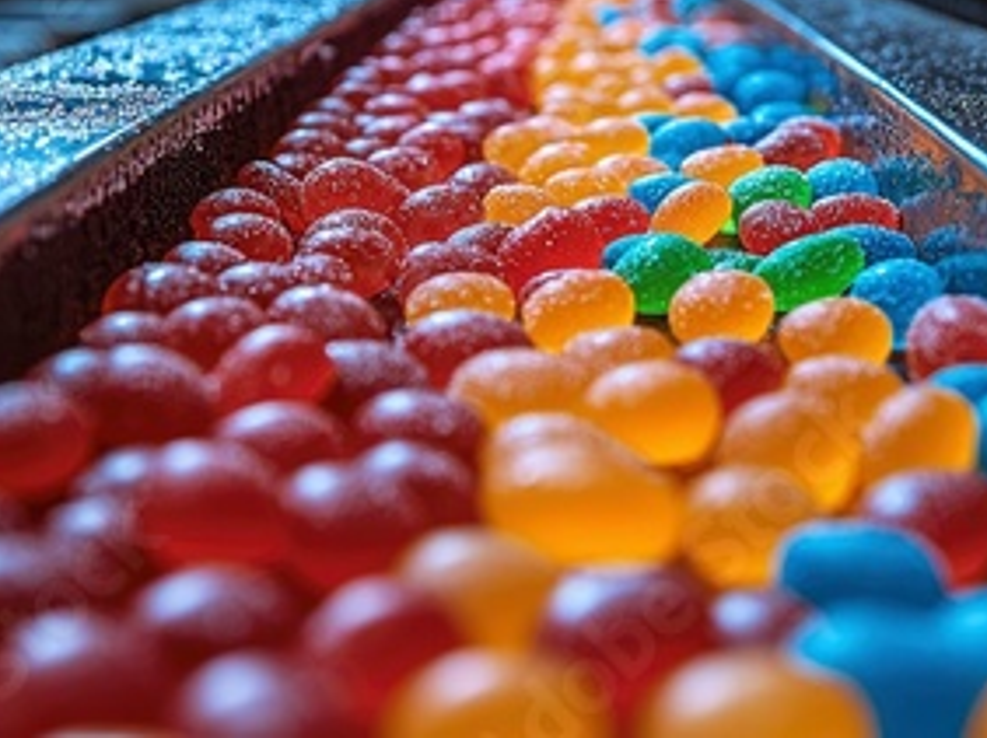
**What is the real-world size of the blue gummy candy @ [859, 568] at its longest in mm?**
18 millimetres

